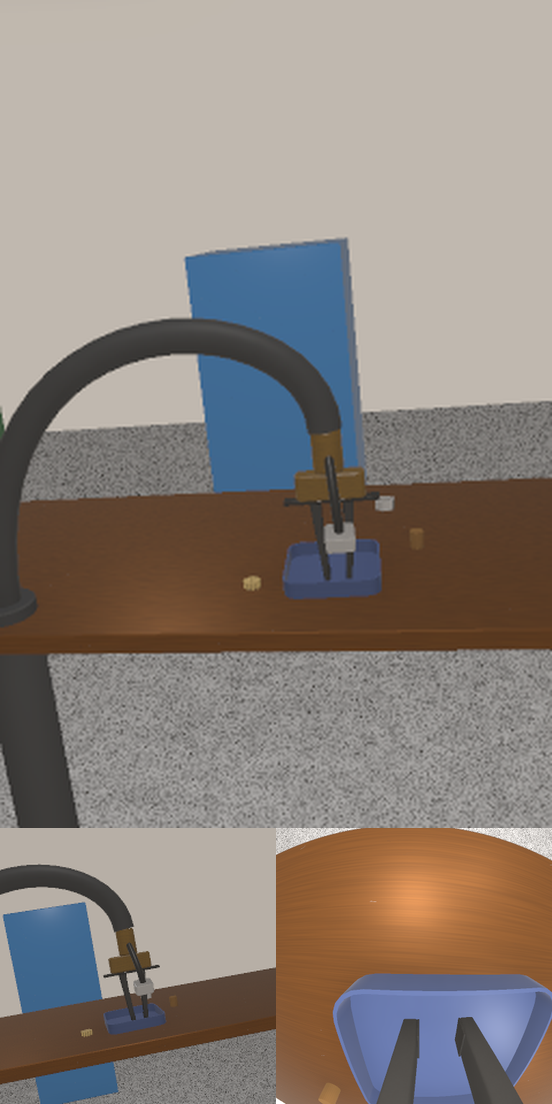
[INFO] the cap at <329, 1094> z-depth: 125 millimeters
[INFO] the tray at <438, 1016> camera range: 99 millimeters
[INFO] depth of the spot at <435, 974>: 93 millimeters
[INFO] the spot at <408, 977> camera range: 90 millimeters
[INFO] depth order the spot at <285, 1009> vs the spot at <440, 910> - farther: The spot at <285, 1009>
